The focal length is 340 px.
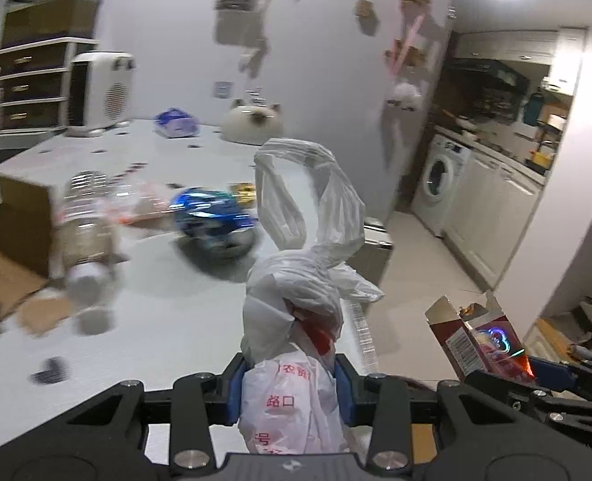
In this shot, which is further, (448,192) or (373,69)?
(448,192)

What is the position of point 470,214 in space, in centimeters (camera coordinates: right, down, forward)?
(130.4, -22.5, 228.9)

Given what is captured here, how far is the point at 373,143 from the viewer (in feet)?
3.639

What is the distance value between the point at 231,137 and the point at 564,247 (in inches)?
65.55

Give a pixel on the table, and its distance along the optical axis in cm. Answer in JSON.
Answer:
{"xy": [184, 315], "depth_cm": 27.6}

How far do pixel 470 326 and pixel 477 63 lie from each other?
3.116m

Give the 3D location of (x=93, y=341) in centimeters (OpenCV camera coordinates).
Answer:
(-16.0, 7.5, 22.1)

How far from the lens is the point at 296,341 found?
128mm

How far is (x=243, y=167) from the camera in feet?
2.286

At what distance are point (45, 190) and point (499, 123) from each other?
11.069ft

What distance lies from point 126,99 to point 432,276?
77.79 inches

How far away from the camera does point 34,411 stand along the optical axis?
0.151 m

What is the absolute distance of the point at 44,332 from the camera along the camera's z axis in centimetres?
21.1

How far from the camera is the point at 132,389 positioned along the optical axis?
82 millimetres

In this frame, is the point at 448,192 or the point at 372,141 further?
the point at 448,192

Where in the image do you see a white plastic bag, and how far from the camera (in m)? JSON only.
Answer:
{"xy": [292, 315], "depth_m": 0.130}

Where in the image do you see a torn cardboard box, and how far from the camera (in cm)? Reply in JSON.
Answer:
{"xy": [8, 242], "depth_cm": 27.0}

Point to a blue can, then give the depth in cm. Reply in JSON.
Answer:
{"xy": [213, 217], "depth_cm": 32.6}

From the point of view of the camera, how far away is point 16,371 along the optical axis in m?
0.171

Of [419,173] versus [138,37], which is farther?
[419,173]

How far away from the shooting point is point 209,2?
0.852m

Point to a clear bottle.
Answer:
[87,233]
